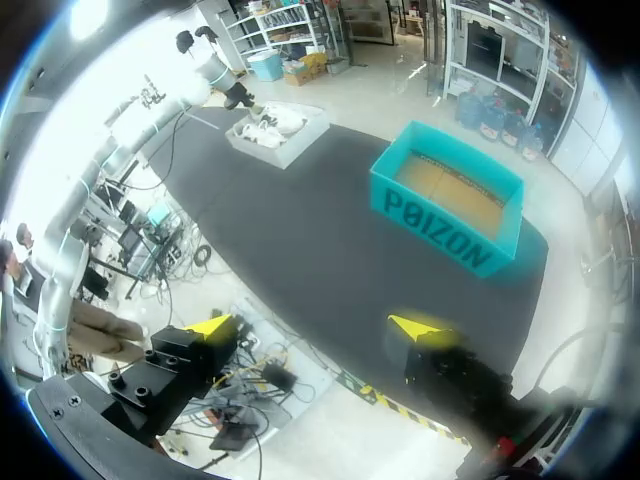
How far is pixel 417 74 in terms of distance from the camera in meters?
2.252

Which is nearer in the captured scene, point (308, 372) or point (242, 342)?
point (308, 372)

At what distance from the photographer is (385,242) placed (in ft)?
1.805

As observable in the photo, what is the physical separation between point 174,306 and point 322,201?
1.692 m

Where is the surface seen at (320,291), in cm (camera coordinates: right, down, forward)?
(1.8, 12.8, 53.9)

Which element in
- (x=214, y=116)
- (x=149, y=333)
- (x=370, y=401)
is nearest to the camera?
(x=370, y=401)

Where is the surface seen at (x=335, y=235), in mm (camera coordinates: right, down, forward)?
(62, -20, 594)

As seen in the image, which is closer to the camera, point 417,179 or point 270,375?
point 417,179

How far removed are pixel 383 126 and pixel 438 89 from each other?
4.675ft

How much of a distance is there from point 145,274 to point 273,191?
6.373ft

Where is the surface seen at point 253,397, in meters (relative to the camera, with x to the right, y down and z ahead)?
(-0.325, 0.842, 0.886)

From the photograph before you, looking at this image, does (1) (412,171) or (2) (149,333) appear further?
(2) (149,333)

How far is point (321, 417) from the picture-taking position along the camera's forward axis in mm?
965

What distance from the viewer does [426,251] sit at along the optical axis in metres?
0.511

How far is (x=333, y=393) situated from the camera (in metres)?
1.021

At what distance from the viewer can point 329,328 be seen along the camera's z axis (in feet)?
1.624

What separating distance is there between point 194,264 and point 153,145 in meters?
1.218

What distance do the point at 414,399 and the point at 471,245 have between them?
1.296ft

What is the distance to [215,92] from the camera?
144.02 inches

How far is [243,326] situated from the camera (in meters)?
1.178

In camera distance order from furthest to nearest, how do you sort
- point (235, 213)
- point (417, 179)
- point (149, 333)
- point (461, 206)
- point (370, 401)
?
point (149, 333), point (370, 401), point (235, 213), point (417, 179), point (461, 206)

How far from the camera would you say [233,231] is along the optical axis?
689 millimetres

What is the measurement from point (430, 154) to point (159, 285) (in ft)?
7.531
